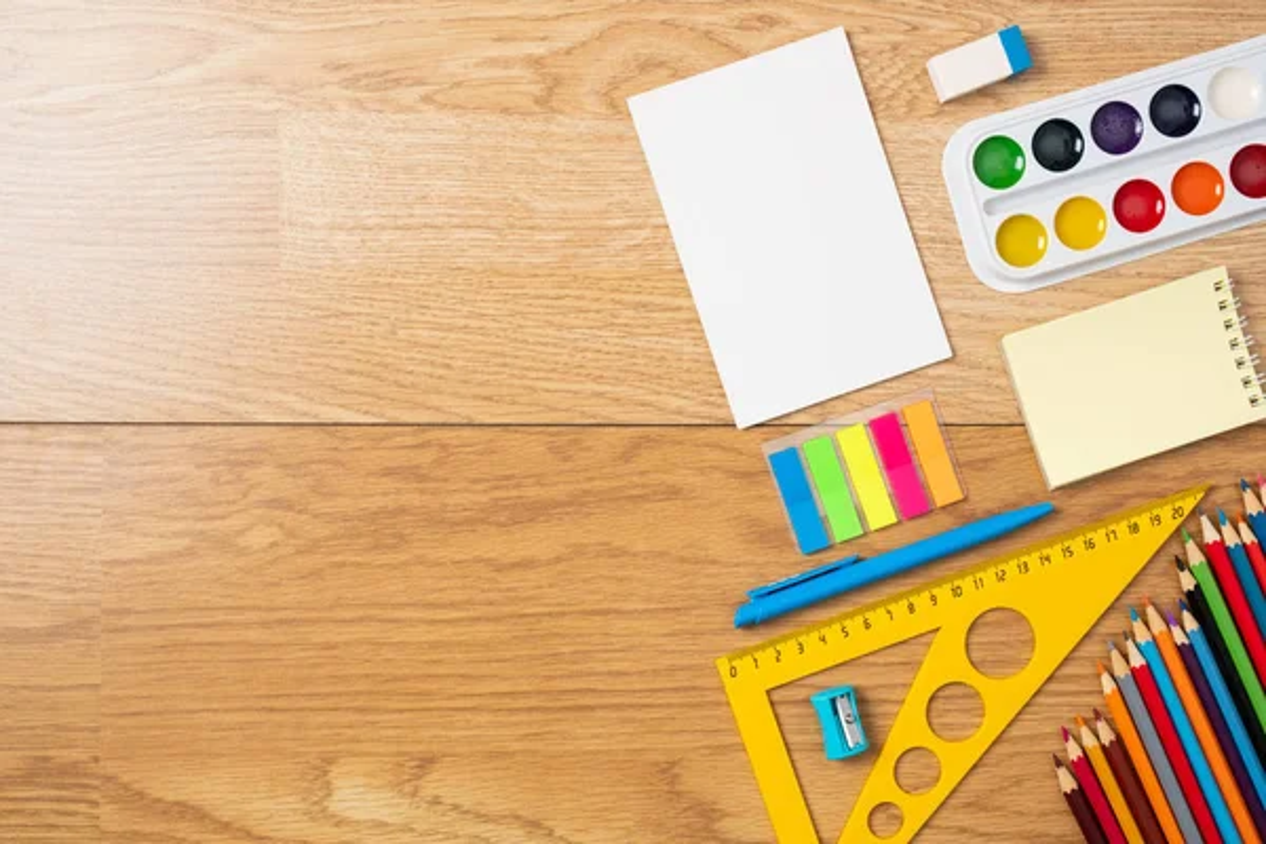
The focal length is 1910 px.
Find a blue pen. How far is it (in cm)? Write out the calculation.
Position in the image: (874, 566)
Edge pixels: (735, 612), (1051, 507)
Span in the image = sqrt((1051 - 735)^2 + (612 - 507)^2) = 333 px
True span: about 14.0 cm
Depth = focal length * true span / span in the image = 1910 * 14.0 / 333 = 80.3 cm
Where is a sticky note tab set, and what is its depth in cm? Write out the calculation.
Position in the image: (864, 471)
Edge pixels: (783, 499), (948, 446)
Span in the image = sqrt((948 - 783)^2 + (499 - 446)^2) = 173 px
True span: about 7.3 cm
Depth = focal length * true span / span in the image = 1910 * 7.3 / 173 = 80.6 cm
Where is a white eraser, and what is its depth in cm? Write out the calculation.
Position in the image: (980, 64)
Edge pixels: (933, 83), (1024, 45)
Span in the image = sqrt((1024 - 933)^2 + (83 - 45)^2) = 99 px
True span: about 4.1 cm
Depth = focal length * true span / span in the image = 1910 * 4.1 / 99 = 79.1 cm
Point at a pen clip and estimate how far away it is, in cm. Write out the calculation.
Position in the image: (802, 577)
Edge pixels: (747, 596), (859, 558)
Span in the image = sqrt((859 - 747)^2 + (596 - 558)^2) = 118 px
True span: about 4.9 cm
Depth = focal length * true span / span in the image = 1910 * 4.9 / 118 = 79.3 cm
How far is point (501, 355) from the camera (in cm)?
80.2
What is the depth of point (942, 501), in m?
0.807
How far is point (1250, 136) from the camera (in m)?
0.816
